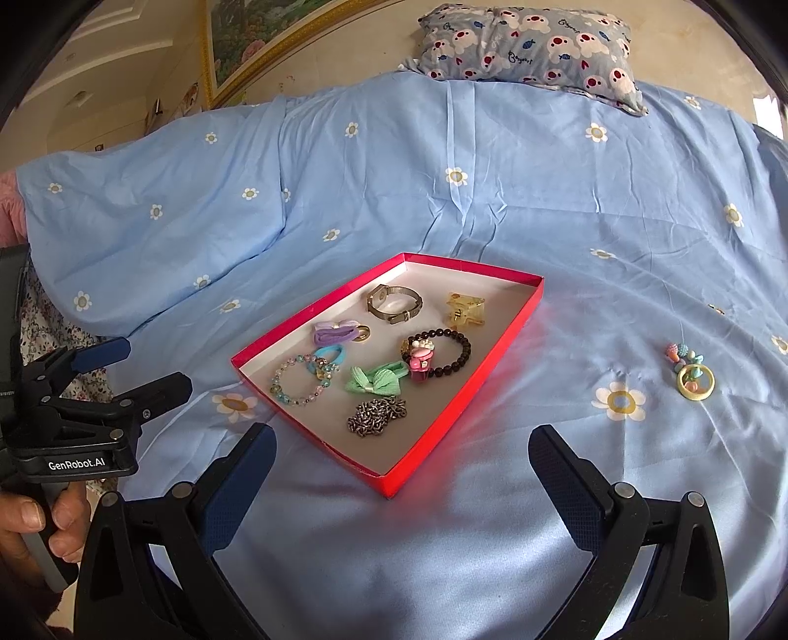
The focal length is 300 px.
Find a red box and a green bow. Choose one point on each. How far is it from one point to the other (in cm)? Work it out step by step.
Red box: at (384, 461), depth ≈ 18.9 cm
Green bow: at (384, 383), depth ≈ 23.5 cm
Difference across the image ≈ 4.6 cm
Depth difference = 23.5 - 18.9 = 4.6 cm
Distance = sqrt(difference across the image^2 + depth difference^2) = sqrt(4.6^2 + 4.6^2) = 6.5 cm
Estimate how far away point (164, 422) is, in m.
0.220
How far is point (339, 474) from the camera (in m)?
0.182
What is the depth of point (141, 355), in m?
0.421
